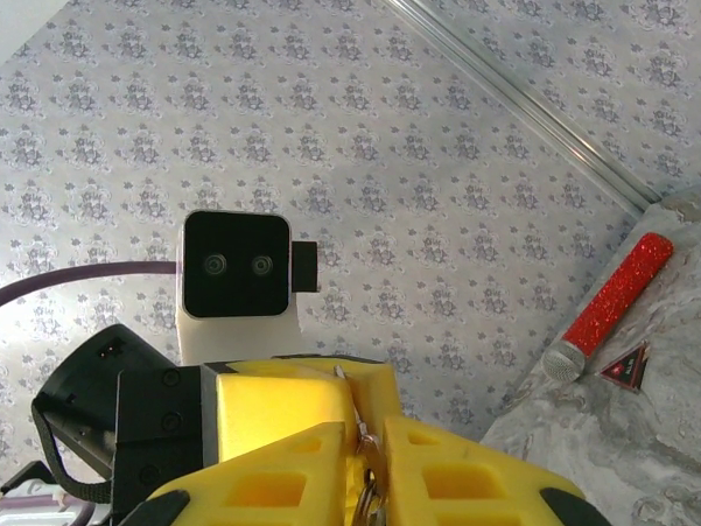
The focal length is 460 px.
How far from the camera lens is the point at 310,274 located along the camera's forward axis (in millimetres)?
200

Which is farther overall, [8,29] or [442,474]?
[8,29]

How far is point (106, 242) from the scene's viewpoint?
70.4 centimetres

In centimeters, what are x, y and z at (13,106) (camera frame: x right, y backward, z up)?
(-52.4, -71.6, 24.3)

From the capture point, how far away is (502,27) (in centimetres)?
69.2

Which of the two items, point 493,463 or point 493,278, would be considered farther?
point 493,278

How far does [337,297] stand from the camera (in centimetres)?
72.2

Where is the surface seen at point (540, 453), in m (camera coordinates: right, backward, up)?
(0.225, -0.528, -0.225)

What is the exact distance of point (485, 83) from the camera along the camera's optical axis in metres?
0.77

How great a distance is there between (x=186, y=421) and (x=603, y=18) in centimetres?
66.9

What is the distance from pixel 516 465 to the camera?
0.229ft

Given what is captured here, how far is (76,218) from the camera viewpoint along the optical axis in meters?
0.70

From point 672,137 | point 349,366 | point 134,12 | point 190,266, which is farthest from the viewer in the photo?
point 134,12

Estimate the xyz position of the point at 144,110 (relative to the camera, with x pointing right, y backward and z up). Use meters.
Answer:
(-0.329, -0.730, 0.243)

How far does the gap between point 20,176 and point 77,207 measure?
0.323ft

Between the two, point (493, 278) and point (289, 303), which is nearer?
point (289, 303)

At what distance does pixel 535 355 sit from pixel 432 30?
0.57 m

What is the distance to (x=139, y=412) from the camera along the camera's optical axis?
0.490ft

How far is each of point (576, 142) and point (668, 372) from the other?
451 mm

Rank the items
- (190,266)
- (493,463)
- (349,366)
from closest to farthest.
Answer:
(493,463) → (349,366) → (190,266)

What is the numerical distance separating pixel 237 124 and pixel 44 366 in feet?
1.55

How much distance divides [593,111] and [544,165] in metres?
0.11

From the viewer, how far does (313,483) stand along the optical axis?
0.07 metres
